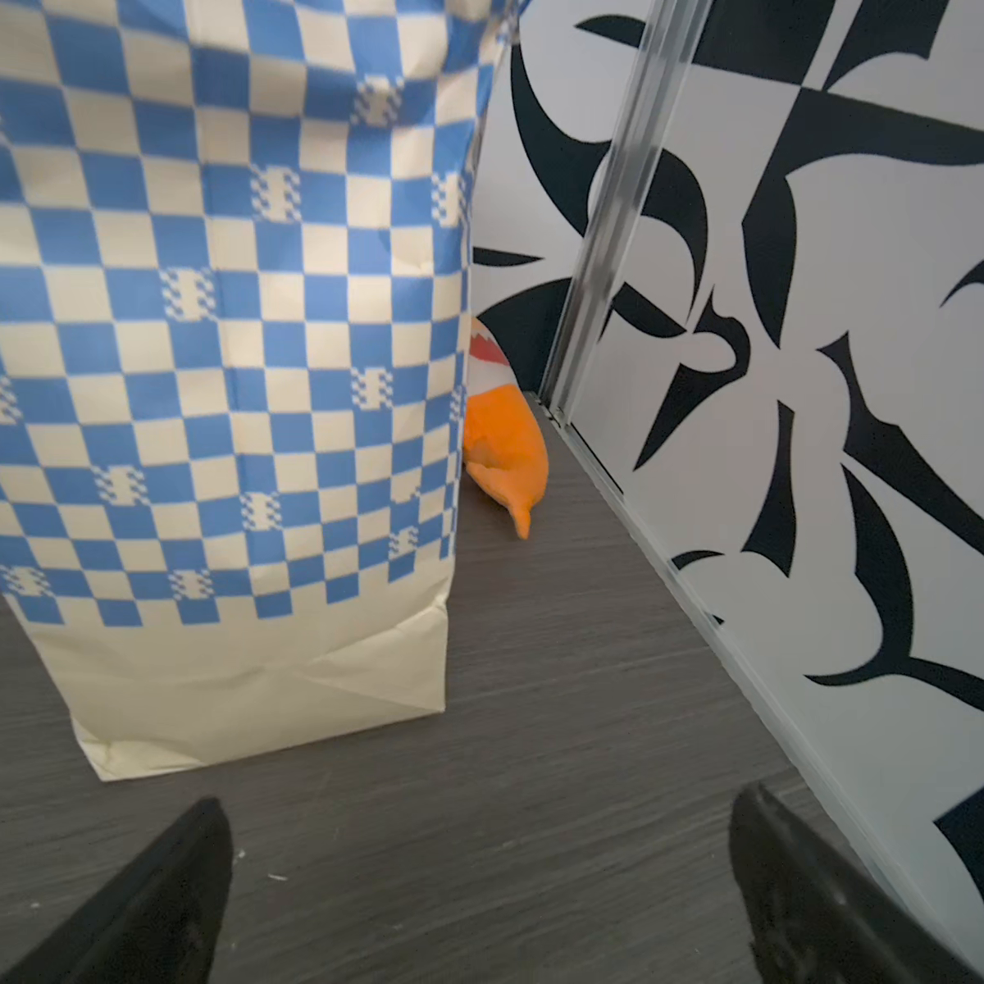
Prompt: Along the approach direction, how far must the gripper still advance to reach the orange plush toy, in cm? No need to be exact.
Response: 34 cm

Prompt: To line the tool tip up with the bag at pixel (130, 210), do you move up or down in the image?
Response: up

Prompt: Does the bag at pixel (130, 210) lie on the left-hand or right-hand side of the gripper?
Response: left

